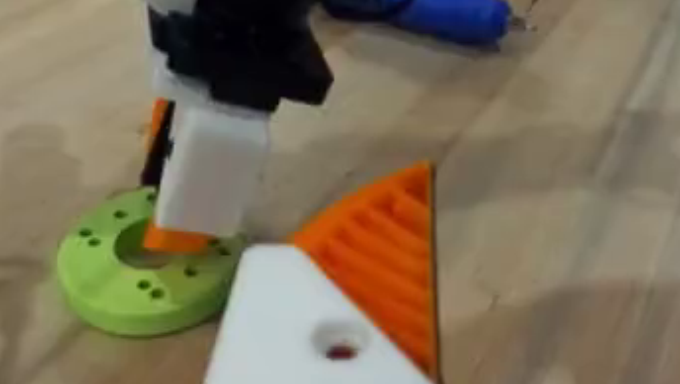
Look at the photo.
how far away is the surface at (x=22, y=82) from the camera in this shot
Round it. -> 52 cm
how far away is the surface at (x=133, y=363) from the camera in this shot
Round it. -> 34 cm
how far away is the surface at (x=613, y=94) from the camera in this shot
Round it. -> 54 cm
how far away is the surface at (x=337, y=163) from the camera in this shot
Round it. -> 46 cm
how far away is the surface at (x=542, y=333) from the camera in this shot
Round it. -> 36 cm
